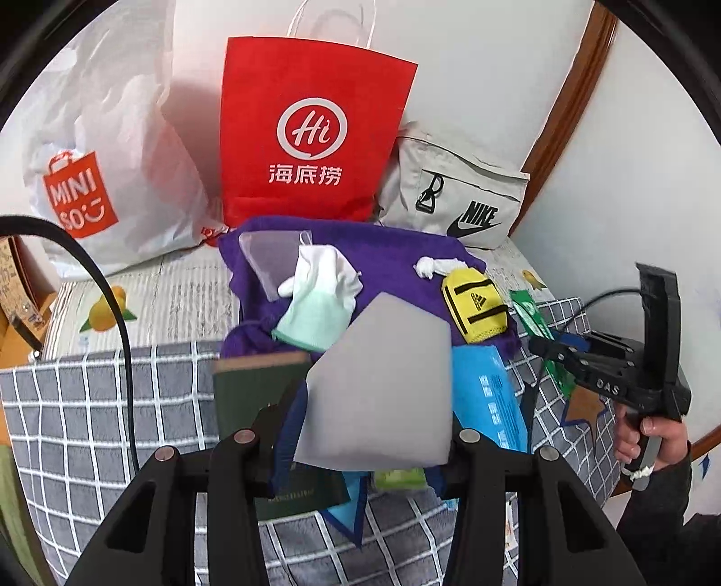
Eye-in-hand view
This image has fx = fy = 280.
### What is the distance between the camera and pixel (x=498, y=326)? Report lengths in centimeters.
32.0 cm

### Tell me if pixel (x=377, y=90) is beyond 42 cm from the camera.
no

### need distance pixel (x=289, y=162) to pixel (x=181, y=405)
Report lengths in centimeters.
30.0 cm

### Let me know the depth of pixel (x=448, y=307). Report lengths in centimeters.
36.8 cm

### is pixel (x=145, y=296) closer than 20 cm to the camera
no

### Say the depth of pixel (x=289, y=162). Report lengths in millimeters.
305 mm

